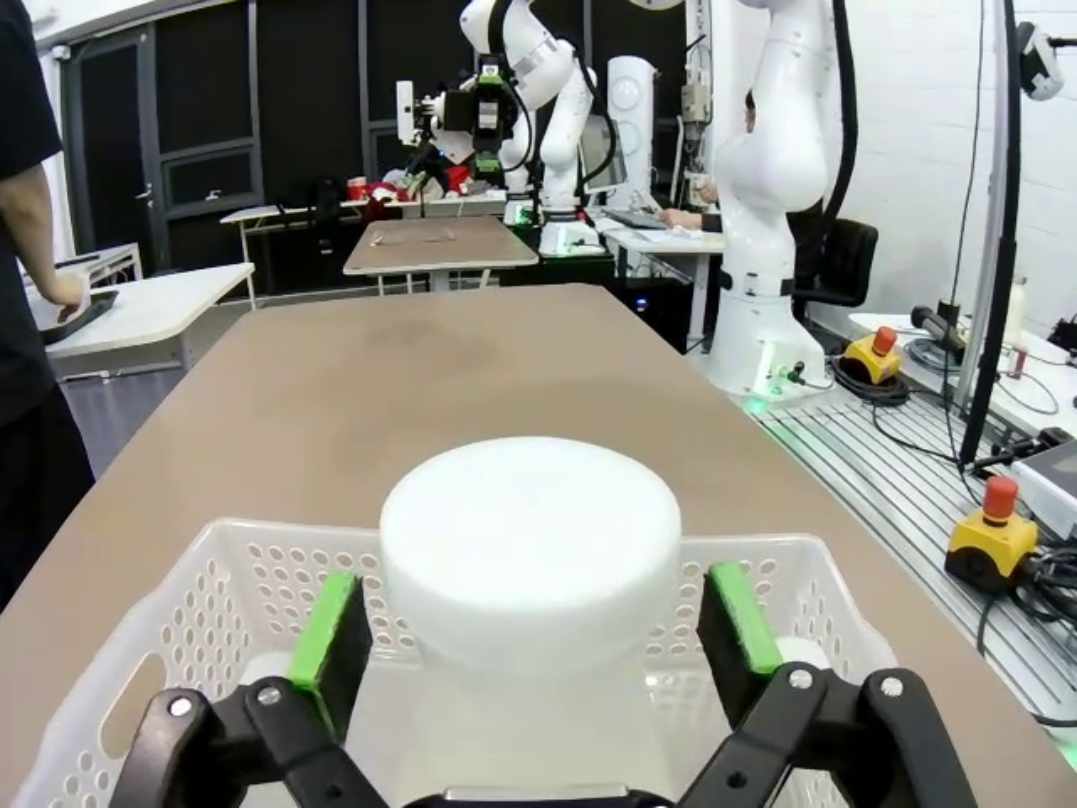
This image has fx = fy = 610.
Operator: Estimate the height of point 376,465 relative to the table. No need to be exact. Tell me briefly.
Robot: Its height is 0.00 metres.
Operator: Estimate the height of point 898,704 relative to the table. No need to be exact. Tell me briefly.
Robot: It's 0.15 metres up.
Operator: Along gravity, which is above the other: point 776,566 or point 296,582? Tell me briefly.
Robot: It's point 776,566.
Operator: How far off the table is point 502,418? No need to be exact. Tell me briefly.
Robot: Its height is 0.00 metres.
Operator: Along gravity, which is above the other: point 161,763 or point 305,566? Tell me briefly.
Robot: Point 161,763 is higher.
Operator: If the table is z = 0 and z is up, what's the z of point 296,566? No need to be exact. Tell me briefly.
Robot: It's 0.05 metres up.
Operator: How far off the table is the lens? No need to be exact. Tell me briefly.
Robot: The camera is at 0.23 metres.
